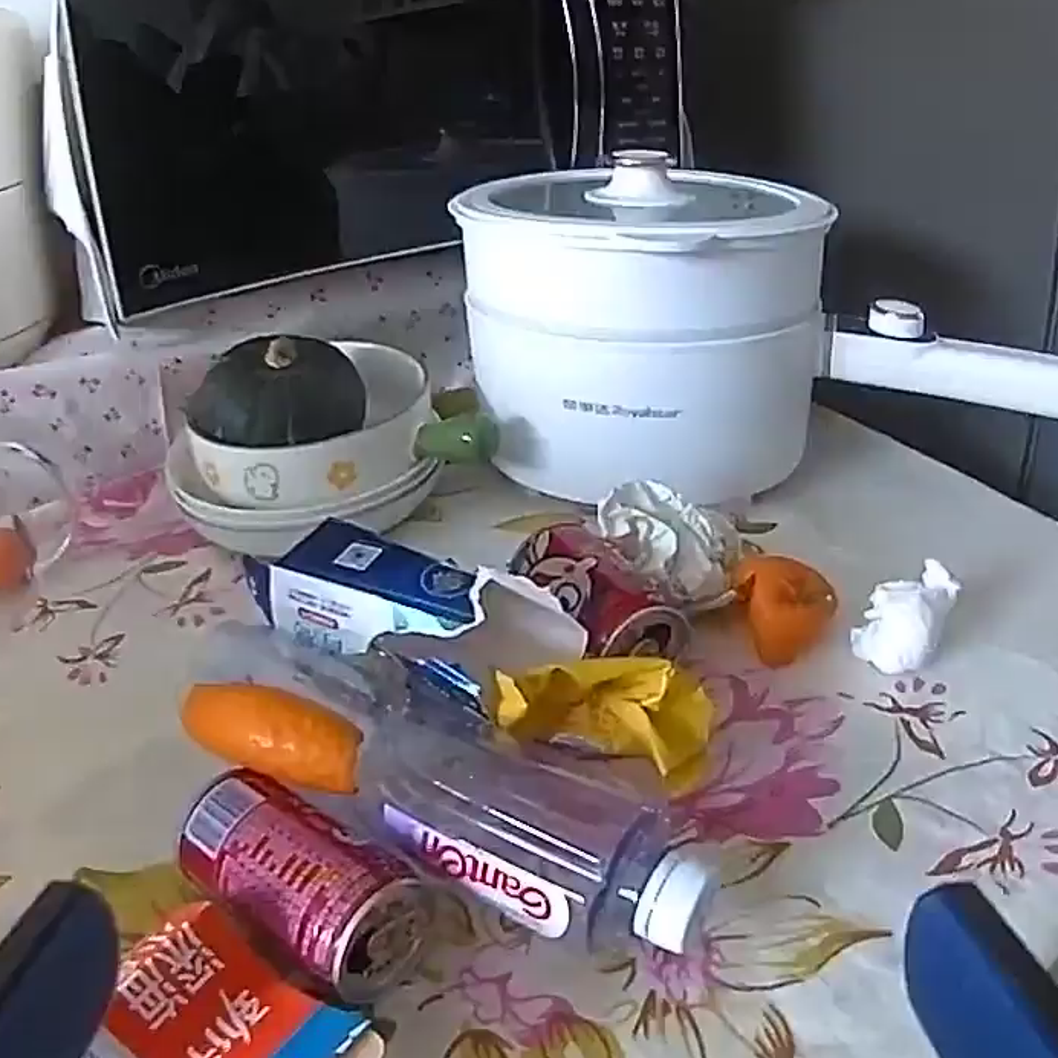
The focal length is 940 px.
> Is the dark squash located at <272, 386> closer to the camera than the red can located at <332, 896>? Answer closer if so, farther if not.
farther
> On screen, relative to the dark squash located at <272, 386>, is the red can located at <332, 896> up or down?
down
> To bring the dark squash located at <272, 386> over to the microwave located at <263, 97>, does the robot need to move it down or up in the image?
up
